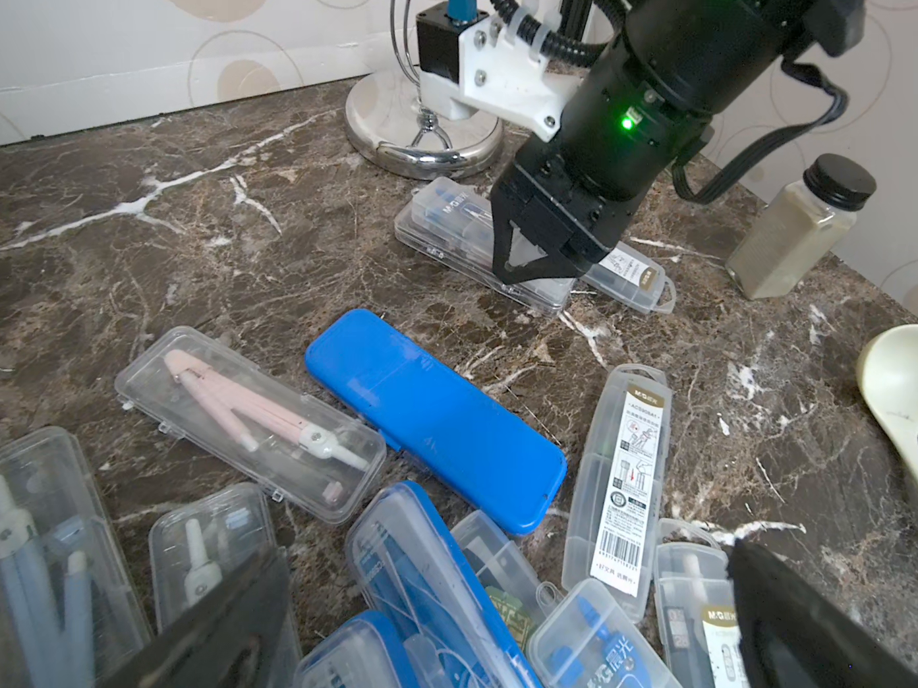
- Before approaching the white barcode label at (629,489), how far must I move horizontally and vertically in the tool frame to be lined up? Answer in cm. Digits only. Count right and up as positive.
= [6.6, -9.6]
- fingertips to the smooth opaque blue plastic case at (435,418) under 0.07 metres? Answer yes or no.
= No
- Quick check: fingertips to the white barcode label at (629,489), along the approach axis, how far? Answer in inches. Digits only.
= 4.4
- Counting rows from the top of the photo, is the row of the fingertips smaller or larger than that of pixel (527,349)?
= Larger
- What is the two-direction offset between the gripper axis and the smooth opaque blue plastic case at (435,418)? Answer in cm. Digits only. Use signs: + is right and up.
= [-3.9, -6.7]
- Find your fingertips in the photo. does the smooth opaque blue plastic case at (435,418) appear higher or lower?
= Higher
